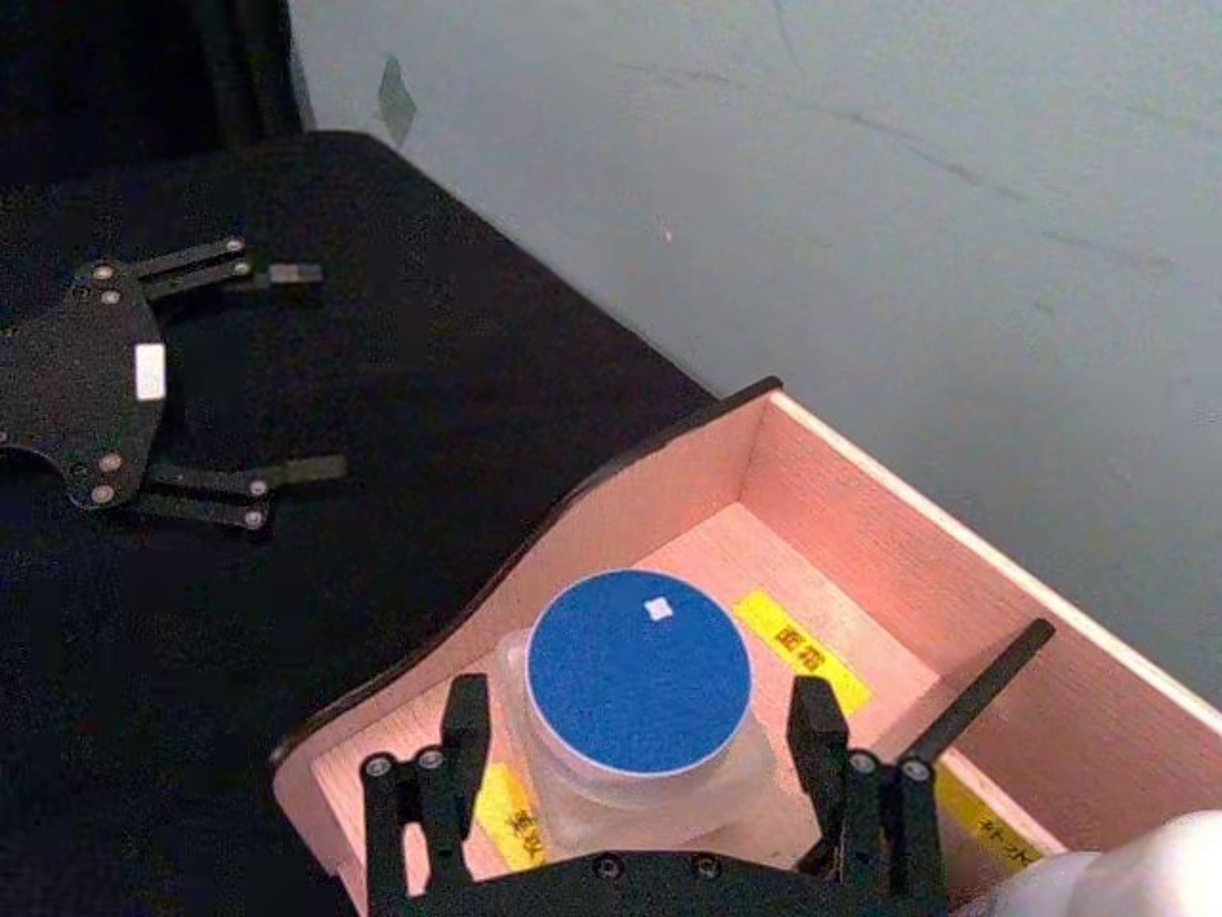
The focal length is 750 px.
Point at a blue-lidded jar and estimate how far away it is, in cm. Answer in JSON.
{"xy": [638, 669], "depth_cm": 16.5}
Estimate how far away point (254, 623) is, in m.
0.331
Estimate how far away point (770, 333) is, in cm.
41.2
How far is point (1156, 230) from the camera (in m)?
0.251
